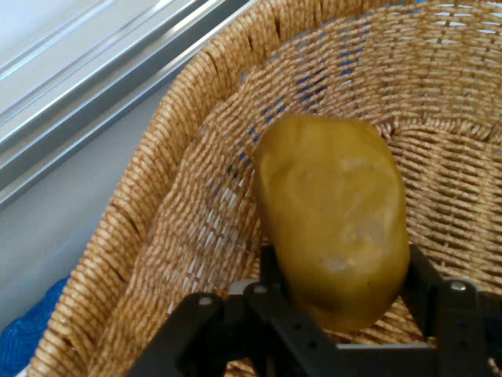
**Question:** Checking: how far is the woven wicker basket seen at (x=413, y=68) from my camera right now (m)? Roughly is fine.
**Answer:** 0.24 m.

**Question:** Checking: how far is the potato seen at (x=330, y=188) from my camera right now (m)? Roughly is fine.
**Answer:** 0.16 m.

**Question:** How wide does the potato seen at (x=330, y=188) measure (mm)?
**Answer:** 48 mm.

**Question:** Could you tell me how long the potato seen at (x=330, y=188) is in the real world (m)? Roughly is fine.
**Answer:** 0.08 m.

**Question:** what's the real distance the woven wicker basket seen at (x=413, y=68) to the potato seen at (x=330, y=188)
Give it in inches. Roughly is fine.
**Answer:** 5 in.

